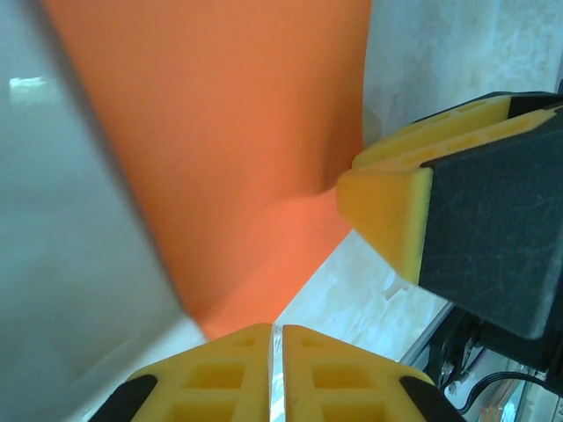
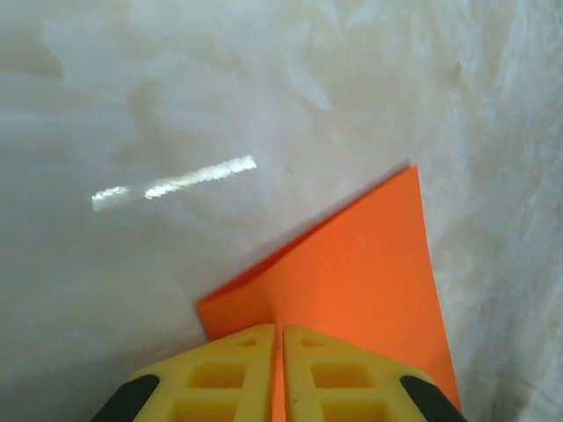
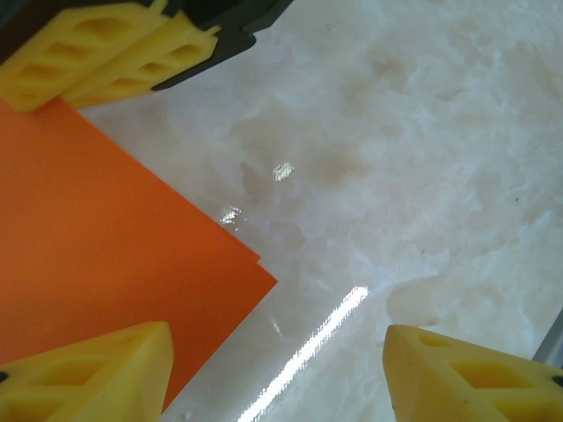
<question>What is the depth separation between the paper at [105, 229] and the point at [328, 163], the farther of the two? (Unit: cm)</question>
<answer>about 3.8cm</answer>
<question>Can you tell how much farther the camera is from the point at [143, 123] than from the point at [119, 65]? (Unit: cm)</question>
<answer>about 5.7cm</answer>
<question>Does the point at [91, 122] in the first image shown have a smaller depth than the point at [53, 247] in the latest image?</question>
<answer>yes</answer>
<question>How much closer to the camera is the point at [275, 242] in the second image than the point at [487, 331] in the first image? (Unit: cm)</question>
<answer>22.6cm</answer>
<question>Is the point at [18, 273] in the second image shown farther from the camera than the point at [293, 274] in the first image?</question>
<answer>no</answer>
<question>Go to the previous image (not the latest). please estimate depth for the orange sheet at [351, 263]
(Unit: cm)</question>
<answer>about 11.4cm</answer>
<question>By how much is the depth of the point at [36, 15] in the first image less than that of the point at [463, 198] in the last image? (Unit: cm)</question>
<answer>13.1cm</answer>
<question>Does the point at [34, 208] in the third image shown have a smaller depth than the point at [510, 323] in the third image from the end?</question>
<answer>no</answer>
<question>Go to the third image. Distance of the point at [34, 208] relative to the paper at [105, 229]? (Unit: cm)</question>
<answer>about 2.5cm</answer>
